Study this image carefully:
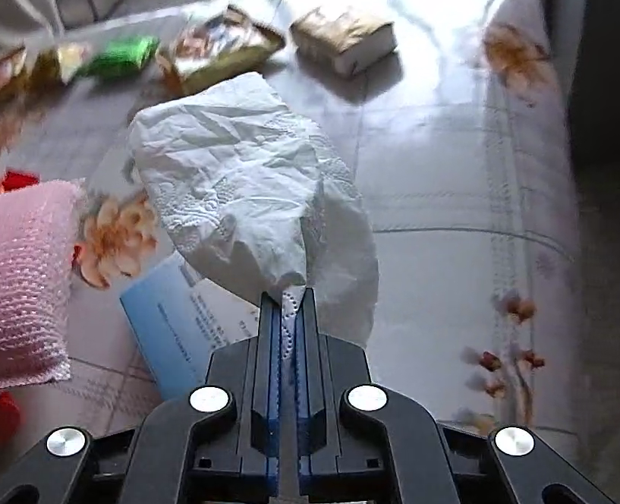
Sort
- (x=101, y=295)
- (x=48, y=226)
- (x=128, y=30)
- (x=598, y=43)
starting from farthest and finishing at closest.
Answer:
(x=598, y=43) > (x=128, y=30) > (x=101, y=295) > (x=48, y=226)

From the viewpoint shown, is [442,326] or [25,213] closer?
[25,213]

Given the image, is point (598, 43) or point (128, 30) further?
point (598, 43)

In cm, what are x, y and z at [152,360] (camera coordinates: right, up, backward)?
(-6.9, -4.9, -19.7)

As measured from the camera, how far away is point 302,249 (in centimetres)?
13.1

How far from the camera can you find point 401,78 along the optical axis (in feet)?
1.04

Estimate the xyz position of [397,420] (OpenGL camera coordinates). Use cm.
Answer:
(1.5, -2.9, -7.7)

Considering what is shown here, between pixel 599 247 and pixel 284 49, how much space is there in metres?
0.68

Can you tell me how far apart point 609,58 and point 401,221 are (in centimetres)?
64.7

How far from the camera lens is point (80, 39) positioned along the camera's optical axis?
19.31 inches

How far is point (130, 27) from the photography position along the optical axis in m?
0.47

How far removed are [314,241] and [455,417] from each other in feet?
0.35

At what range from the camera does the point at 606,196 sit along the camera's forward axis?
0.79 meters

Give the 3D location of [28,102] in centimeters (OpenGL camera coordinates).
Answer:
(-30.6, 15.5, -42.5)

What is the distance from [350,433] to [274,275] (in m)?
0.06

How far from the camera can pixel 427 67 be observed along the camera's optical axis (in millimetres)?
320

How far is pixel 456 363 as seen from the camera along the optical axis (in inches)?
7.86

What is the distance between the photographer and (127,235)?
0.28 m

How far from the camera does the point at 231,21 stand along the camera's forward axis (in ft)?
1.22

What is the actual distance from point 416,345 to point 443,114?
0.520ft

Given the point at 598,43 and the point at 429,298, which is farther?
the point at 598,43

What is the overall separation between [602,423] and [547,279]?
54.8cm

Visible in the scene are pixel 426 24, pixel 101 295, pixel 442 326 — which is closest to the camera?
pixel 442 326
